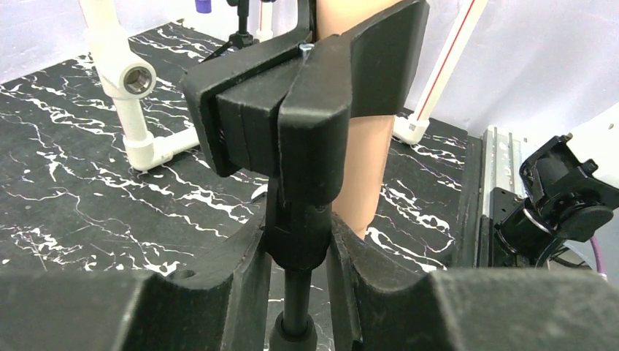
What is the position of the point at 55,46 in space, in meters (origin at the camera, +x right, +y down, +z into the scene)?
(-0.431, -0.229, 0.541)

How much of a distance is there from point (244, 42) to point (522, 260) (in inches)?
20.33

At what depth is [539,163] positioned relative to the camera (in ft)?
1.13

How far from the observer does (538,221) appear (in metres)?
0.36

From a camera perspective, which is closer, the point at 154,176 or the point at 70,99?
the point at 154,176

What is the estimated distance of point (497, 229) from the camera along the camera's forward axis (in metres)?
0.42

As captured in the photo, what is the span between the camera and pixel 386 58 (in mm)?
113

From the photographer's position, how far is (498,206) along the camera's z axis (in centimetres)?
46.1

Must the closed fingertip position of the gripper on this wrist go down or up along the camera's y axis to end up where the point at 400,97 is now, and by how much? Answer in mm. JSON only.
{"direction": "up", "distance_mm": 50}

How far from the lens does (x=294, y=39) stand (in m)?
0.10

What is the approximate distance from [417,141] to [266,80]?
1.615ft

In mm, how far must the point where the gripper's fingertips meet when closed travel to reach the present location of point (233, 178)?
288

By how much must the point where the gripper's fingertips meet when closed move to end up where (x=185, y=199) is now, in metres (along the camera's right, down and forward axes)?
(-0.142, 0.008, 0.236)

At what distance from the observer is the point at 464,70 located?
22.55 inches

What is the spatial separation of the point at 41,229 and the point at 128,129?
0.449ft

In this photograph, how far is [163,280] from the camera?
0.04 metres

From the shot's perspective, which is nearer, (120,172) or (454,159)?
(120,172)

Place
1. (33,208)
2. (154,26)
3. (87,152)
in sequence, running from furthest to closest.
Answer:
(154,26)
(87,152)
(33,208)

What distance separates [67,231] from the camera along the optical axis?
1.087ft

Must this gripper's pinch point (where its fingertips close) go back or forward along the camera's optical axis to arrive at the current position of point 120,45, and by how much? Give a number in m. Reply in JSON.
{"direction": "forward", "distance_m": 0.136}

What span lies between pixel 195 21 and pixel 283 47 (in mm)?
796

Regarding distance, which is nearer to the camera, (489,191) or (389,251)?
(389,251)

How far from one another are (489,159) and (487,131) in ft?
0.30

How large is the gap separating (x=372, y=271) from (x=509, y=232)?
40.3cm

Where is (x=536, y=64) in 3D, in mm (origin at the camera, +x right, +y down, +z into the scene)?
(394, -192, 528)

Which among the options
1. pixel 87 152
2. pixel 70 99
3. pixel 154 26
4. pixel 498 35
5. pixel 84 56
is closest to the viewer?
pixel 87 152

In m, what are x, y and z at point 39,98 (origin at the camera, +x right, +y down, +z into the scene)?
(-0.402, -0.122, 0.474)
